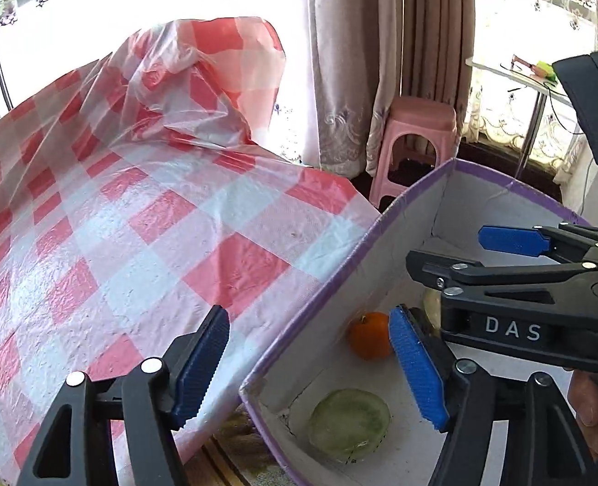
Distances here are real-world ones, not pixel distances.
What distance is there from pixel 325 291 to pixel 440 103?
3.907 feet

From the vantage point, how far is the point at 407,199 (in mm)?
227

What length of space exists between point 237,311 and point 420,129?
101.0 cm

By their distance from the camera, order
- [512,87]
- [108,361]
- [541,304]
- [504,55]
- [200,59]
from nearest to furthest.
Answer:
[541,304]
[108,361]
[200,59]
[504,55]
[512,87]

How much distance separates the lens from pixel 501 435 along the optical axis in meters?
0.16

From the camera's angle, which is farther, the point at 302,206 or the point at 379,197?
the point at 379,197

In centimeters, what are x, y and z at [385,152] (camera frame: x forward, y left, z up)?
(107.1, -34.9, 36.6)

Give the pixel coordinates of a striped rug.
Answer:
(234, 485)

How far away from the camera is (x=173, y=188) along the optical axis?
10.52 inches

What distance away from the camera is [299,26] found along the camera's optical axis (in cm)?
78.0

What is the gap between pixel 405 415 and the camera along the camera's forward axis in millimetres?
199

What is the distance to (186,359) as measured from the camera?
78 millimetres

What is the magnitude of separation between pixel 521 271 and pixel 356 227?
13.0 cm

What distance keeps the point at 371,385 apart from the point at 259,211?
18.0 centimetres

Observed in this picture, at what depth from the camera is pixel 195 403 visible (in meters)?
0.07

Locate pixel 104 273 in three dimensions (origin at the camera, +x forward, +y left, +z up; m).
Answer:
(0.195, 0.163, -0.026)

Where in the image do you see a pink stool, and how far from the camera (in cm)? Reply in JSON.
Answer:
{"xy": [421, 114], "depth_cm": 91.5}

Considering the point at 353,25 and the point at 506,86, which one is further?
the point at 506,86

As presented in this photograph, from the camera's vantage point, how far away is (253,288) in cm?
17.8
